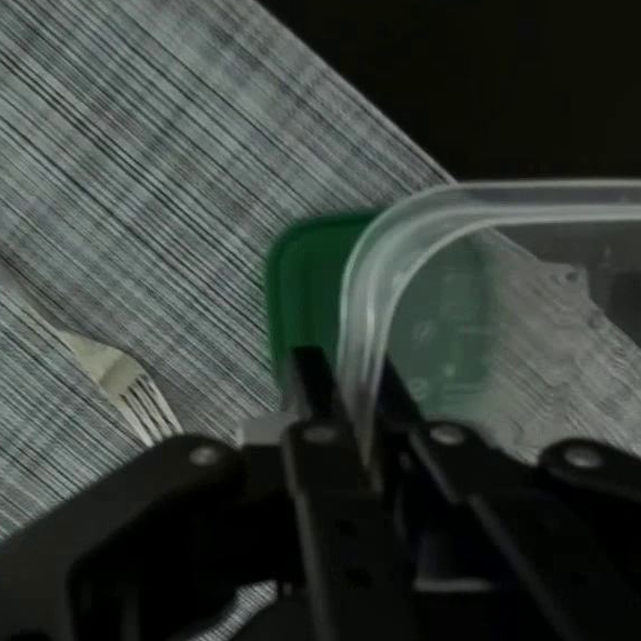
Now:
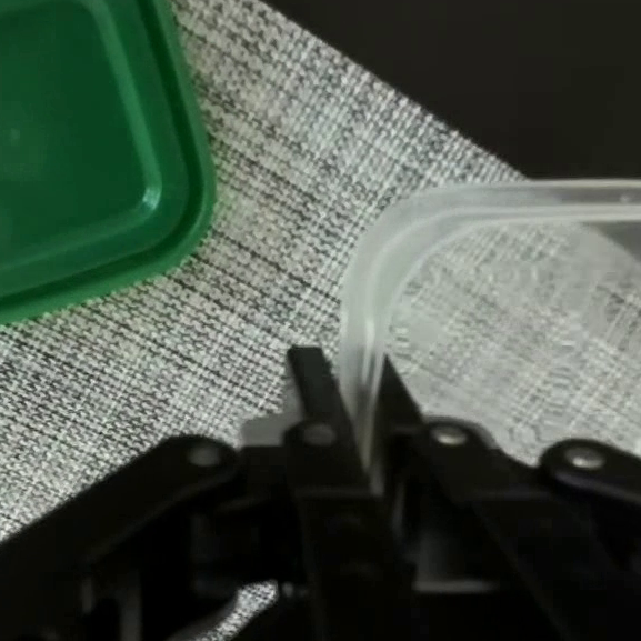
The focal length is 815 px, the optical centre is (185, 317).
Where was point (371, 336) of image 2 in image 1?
moved
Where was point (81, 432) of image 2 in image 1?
hidden
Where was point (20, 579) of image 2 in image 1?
on the gripper
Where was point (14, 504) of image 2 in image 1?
hidden
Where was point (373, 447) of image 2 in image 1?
on the gripper
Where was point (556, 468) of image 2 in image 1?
on the gripper
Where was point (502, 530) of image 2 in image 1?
on the gripper
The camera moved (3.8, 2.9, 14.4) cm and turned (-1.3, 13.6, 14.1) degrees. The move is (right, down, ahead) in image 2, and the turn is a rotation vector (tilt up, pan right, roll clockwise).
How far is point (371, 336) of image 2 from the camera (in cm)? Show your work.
In image 1: it moved, so can't triangulate
Estimated depth ≈ 16.1 cm
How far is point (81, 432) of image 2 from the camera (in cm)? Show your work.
In image 1: hidden, so can't triangulate
Estimated depth ≈ 23.7 cm
